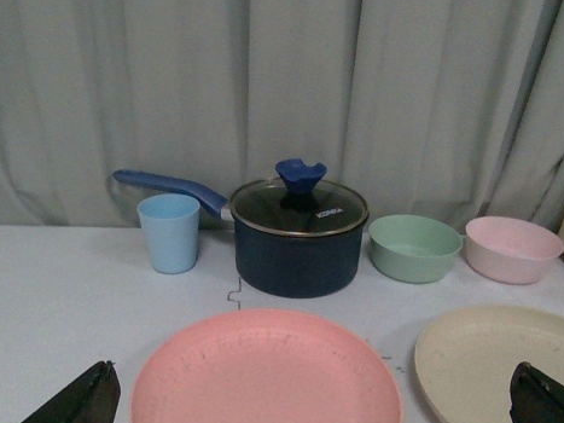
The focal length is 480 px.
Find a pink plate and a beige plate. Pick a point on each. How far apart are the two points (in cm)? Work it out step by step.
Pink plate: pixel (267, 406), depth ≈ 43.0 cm
Beige plate: pixel (484, 372), depth ≈ 46.0 cm
Offset across the image ≈ 21.0 cm
Depth offset = 46.0 - 43.0 = 3.0 cm
Straight-line distance = √(offset across the image² + depth offset²) = √(21.0² + 3.0²) = 21.2 cm
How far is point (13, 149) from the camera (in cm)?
64.6
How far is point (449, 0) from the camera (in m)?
0.52
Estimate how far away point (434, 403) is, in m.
0.40
